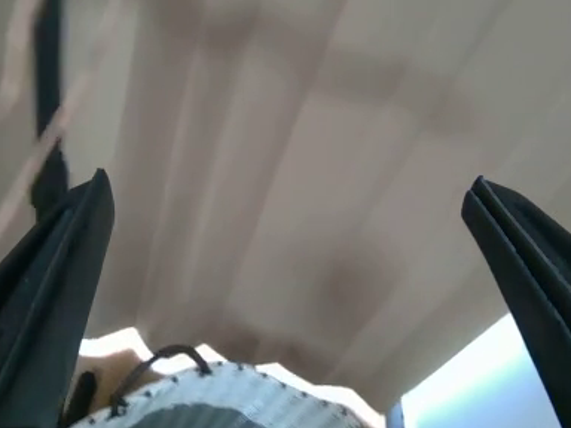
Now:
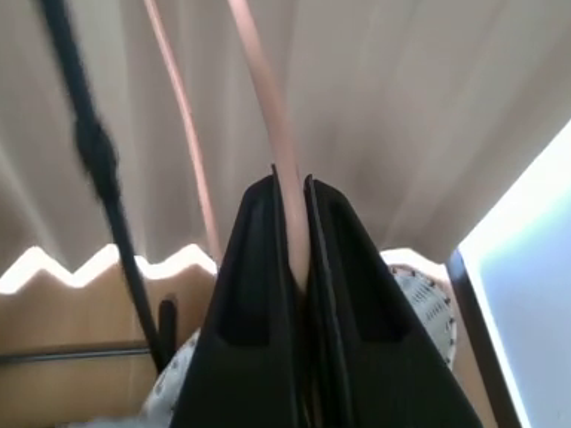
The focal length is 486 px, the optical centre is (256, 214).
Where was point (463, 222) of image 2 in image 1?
[409, 374]
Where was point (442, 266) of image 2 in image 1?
[382, 417]
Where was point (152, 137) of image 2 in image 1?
[125, 204]
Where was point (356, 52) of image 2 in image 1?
[340, 180]
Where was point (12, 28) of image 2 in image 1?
[24, 64]
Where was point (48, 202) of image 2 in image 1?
[2, 238]
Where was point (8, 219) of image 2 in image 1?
out of view
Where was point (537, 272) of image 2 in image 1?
out of view
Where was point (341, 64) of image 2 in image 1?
[324, 187]
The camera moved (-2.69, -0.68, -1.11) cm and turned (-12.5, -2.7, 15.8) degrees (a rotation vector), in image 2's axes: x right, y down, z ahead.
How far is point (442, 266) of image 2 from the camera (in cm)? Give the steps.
Same point in image 1: (382, 417)
Lens distortion: small
With the camera's turn undone = (382, 417) rotated by (12.5, 2.7, -15.8) degrees = (433, 262)
Shift in x = 433 - 442 = -9 px, too small to triangulate
Depth by eye: about 123.2 cm
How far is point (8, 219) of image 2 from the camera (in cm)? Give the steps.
Same point in image 1: out of view, so can't triangulate
Depth by eye: about 96.8 cm
